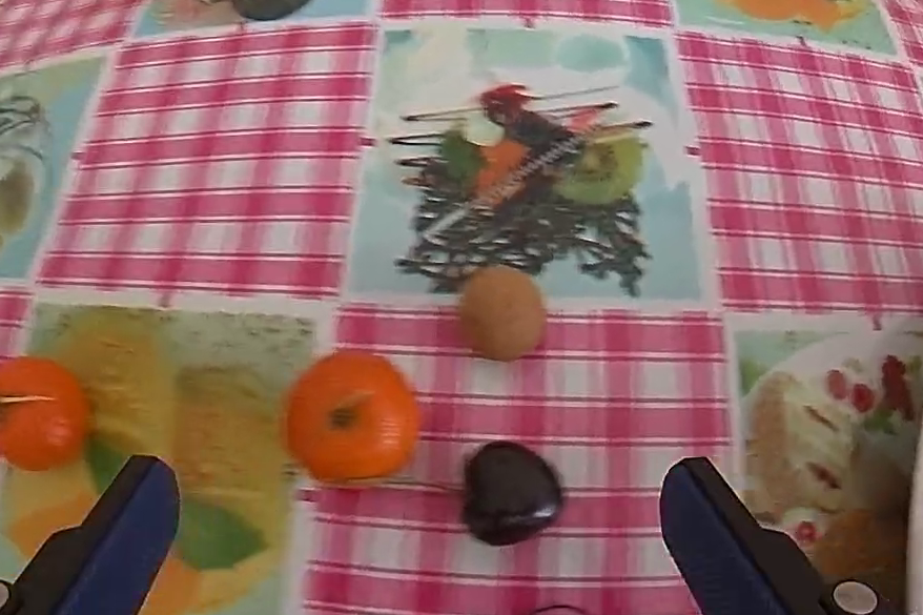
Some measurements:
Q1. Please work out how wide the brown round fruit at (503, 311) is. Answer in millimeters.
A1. about 24 millimeters

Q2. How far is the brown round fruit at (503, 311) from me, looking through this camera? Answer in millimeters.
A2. about 179 millimeters

